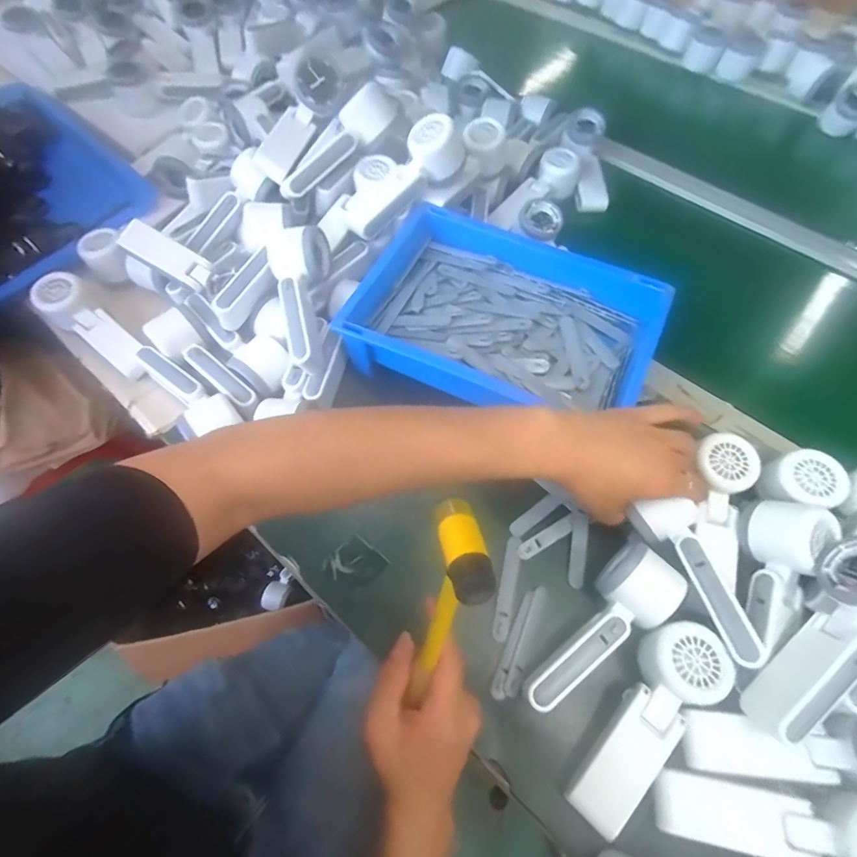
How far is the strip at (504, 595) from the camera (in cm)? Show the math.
Edge pixels: (515, 536), (499, 642)
Actual size ≈ 10.1 cm
Size in the image = √((515 − 499)² + (642 − 536)²) = 107 px
Focal length ≈ 450 px
Distance from the camera = focal length × actual size / size in the image = 450 × 10.1 / 107 = 42.5 cm
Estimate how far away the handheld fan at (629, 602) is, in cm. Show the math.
Edge pixels: (527, 701), (667, 562)
Actual size ≈ 16.8 cm
Size in the image = √((667 − 527)² + (701 − 562)²) = 197 px
Distance from the camera = focal length × actual size / size in the image = 450 × 16.8 / 197 = 38.4 cm
